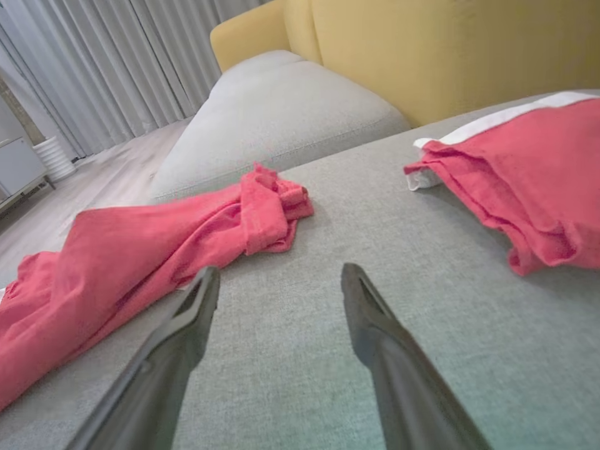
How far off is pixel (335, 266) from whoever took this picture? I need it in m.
0.208 meters

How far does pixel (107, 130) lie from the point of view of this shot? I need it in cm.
336.3 centimeters

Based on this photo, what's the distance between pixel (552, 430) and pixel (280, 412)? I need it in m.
0.109 meters

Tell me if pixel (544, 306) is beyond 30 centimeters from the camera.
no

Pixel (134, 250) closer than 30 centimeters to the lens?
yes

